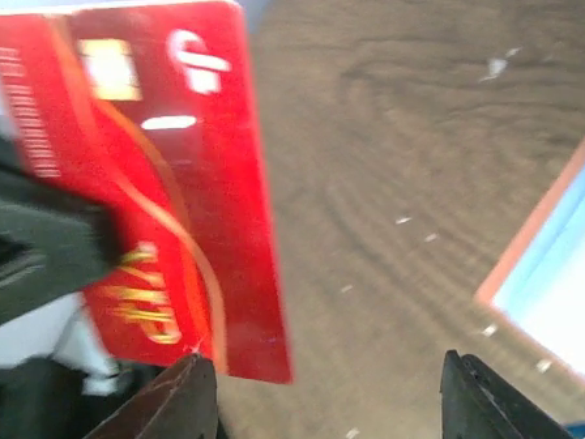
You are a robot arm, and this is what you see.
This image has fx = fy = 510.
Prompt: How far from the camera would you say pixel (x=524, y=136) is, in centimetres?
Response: 28.3 centimetres.

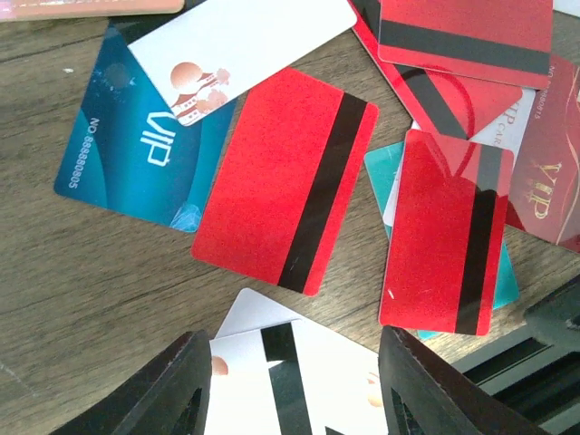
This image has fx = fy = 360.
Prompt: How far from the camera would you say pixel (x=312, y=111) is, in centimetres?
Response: 14.6 centimetres.

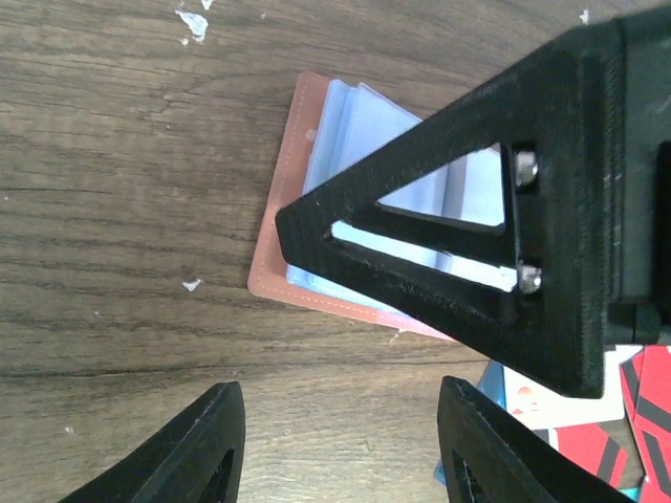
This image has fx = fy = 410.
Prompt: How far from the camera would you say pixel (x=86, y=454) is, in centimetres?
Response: 13.6 centimetres.

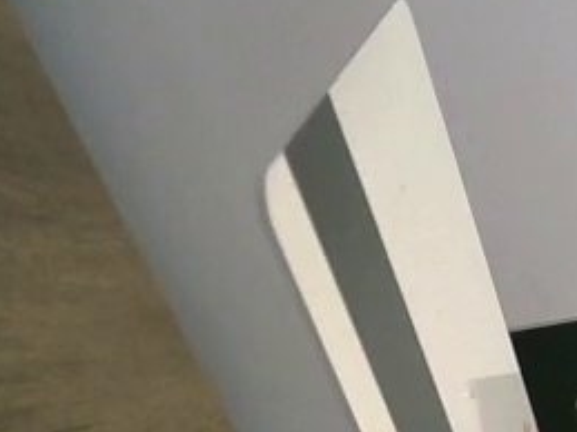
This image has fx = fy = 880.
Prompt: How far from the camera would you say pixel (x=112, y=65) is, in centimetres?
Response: 81.8 centimetres.

